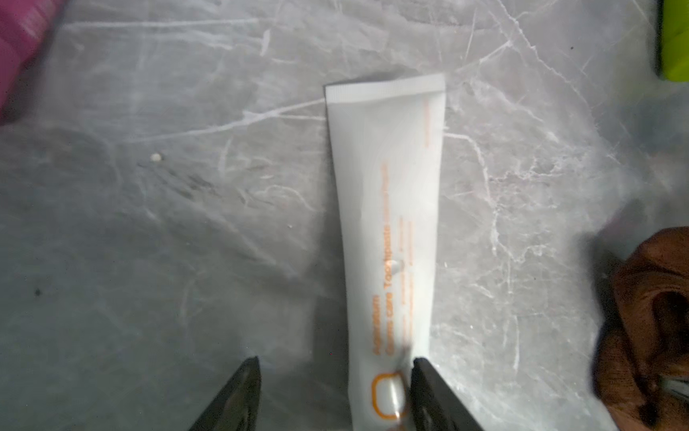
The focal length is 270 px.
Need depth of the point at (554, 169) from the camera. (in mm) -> 164 millimetres.
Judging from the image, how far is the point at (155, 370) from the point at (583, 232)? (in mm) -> 232 millimetres.
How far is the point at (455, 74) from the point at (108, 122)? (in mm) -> 154 millimetres.
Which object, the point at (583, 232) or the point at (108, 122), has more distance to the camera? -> The point at (583, 232).
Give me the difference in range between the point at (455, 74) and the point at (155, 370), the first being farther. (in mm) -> 54 millimetres.
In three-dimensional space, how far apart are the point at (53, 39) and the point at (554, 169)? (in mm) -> 239 millimetres.
